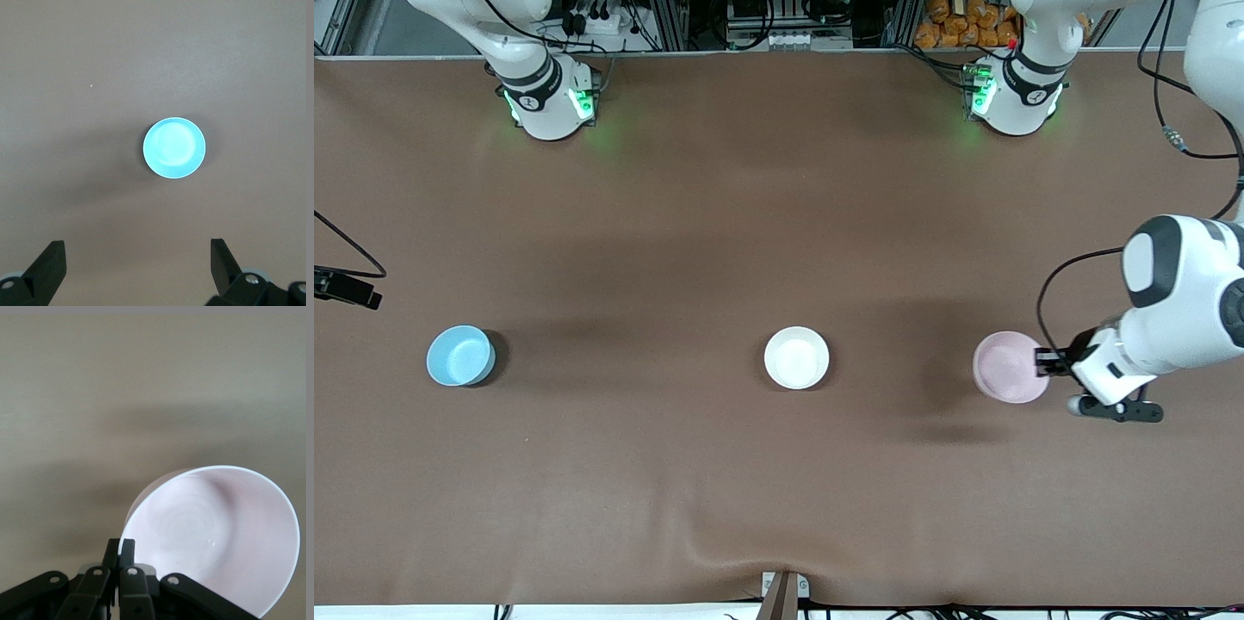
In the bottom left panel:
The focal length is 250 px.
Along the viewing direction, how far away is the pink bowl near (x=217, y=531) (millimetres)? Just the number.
204
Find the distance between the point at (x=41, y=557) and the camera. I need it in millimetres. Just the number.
299
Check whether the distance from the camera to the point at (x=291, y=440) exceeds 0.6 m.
no
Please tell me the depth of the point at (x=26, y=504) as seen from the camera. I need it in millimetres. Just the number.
285
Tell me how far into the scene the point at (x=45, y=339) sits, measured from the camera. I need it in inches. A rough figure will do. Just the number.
10
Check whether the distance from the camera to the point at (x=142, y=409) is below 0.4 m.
yes
